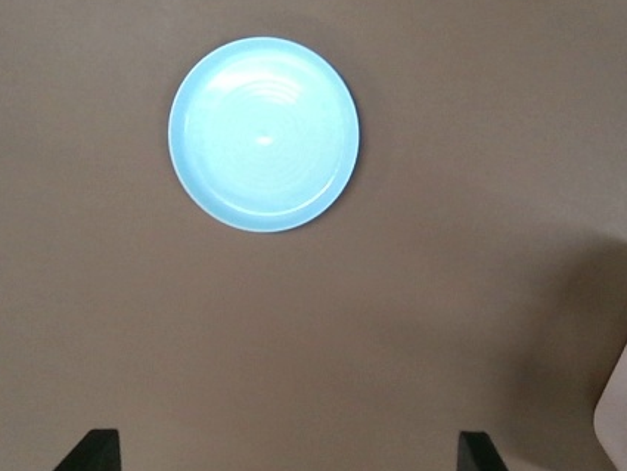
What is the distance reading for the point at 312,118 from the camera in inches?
22.01

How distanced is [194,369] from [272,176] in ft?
0.741

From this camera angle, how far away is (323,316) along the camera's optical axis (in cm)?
59.7

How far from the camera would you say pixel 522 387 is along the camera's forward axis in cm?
59.5

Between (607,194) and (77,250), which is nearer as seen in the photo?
(607,194)

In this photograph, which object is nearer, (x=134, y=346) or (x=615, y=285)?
(x=615, y=285)

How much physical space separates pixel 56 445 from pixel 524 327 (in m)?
0.529

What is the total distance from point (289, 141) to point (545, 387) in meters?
0.369

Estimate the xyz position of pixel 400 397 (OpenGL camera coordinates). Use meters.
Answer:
(0.093, -0.173, -0.606)

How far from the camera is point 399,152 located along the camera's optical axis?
1.859 ft

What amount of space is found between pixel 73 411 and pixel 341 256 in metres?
0.346

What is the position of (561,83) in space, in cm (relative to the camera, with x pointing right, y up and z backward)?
(23.9, 14.6, -54.6)

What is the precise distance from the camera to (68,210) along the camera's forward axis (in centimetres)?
59.7

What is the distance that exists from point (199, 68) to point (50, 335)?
1.077 feet

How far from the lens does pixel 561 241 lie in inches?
22.40

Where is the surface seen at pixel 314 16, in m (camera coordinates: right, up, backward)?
(0.002, 0.210, -0.552)

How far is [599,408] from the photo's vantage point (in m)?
0.576

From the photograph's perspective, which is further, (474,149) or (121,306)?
(121,306)

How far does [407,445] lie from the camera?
0.613 m

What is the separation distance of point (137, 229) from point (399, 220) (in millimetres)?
269

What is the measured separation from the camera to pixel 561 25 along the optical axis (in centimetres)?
53.8
